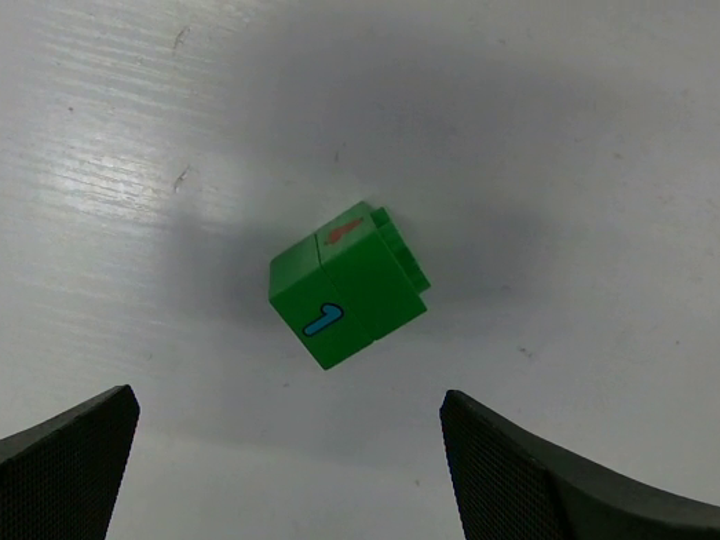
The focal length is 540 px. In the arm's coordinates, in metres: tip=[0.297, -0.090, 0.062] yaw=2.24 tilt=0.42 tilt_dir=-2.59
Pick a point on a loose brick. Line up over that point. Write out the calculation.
Loose brick: at (347, 285)
Where the gripper would land: (285, 315)
Offset right in the picture ~ 0.019 m
Offset up in the picture ~ 0.024 m
Picture right, in the arm's axes = (cos(yaw), sin(yaw)) = (cos(2.24), sin(2.24)) = (-0.620, 0.784)
Picture up, in the arm's axes = (-sin(yaw), cos(yaw)) = (-0.784, -0.620)
Move = offset right * picture right + offset up * picture up = 0.019 * (-0.620, 0.784) + 0.024 * (-0.784, -0.620) = (-0.031, 0.000) m
New position = tip + move = (0.297, -0.090) + (-0.031, 0.000) = (0.266, -0.090) m
Distance to move = sqrt((-0.031)**2 + 0.000**2) = 0.031 m
Lined up to begin with (within 0.02 m)? 0.031 >= 0.02, so no
